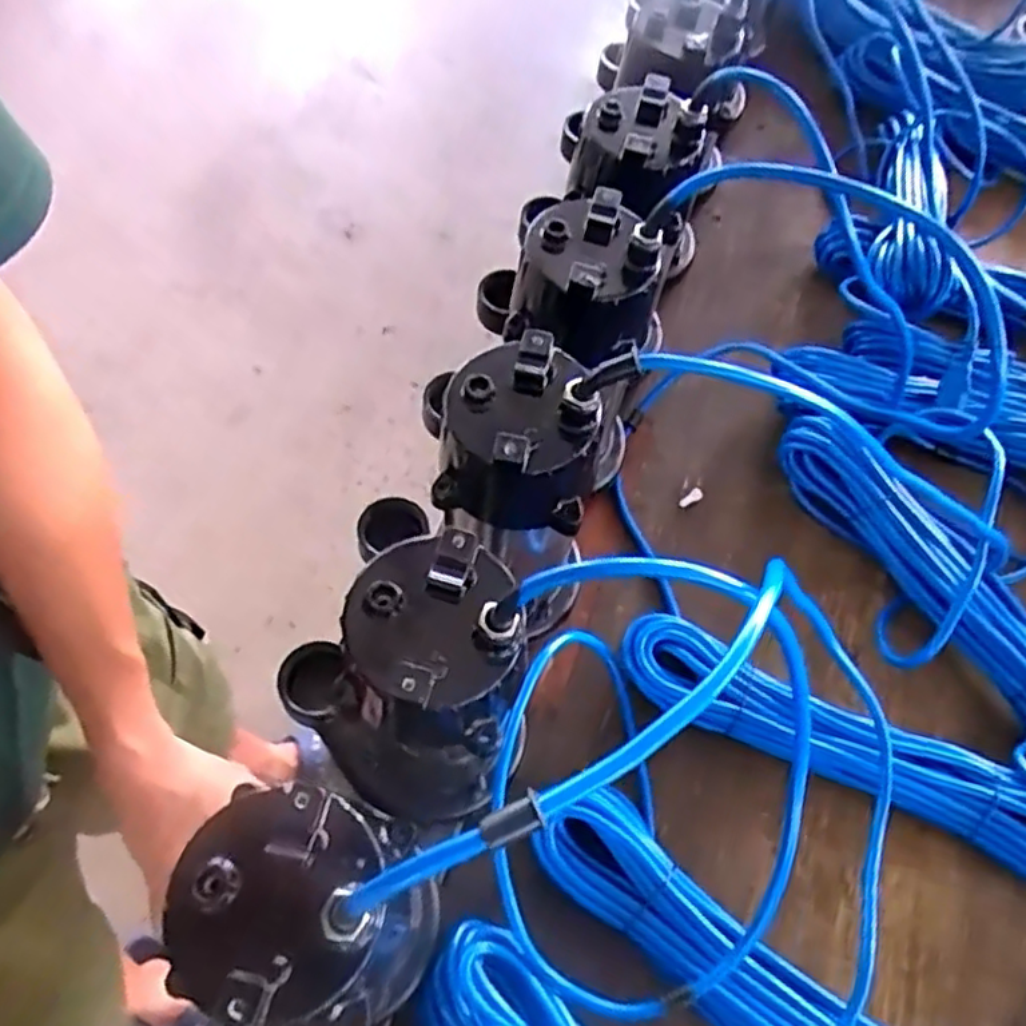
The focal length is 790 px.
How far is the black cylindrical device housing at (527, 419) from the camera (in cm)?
44.1
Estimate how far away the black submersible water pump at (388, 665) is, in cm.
45.2
